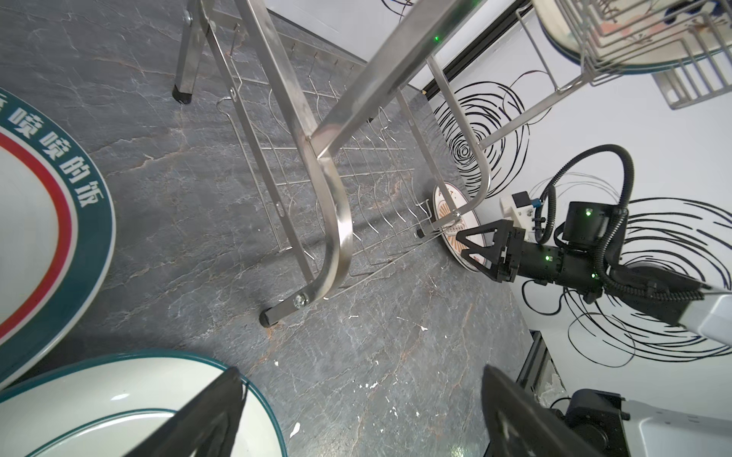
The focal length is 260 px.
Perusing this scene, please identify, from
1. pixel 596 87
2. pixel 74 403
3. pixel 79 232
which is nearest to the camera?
pixel 74 403

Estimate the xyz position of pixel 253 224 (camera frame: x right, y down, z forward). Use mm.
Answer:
(-114, -8, 264)

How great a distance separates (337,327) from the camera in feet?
0.939

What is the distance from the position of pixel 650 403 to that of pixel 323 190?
34.36 inches

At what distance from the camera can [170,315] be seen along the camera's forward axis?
0.637 feet

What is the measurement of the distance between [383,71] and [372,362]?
285mm

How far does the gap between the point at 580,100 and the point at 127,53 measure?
32.06 inches

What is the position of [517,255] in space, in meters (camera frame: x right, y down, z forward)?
(0.239, 0.034, 0.399)

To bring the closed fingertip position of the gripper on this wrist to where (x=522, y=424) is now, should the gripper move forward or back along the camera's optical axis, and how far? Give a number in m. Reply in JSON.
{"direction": "back", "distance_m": 0.023}

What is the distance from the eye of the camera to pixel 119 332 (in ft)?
0.572

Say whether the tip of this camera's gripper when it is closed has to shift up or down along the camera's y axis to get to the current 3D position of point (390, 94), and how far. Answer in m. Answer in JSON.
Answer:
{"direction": "up", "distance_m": 0.107}

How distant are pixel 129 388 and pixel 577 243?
0.522 metres

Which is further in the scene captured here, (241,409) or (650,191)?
(650,191)

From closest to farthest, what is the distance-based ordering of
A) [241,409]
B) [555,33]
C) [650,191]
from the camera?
[241,409], [555,33], [650,191]

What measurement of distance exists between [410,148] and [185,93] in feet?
1.397

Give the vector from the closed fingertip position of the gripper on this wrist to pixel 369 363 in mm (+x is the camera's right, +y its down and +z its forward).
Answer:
(8, 93, 204)

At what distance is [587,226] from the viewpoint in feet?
1.201

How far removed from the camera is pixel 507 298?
2.077ft

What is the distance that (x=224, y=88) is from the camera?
30.0 centimetres

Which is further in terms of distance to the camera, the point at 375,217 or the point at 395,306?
the point at 375,217

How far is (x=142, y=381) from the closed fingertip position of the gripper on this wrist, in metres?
0.159

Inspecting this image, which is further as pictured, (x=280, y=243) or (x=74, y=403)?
(x=280, y=243)

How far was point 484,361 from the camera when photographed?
46.2 cm

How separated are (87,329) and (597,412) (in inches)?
22.91

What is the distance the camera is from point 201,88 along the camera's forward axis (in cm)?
28.0

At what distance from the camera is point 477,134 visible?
2.461 feet

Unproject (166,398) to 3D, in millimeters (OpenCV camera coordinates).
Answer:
(-131, 104, 170)
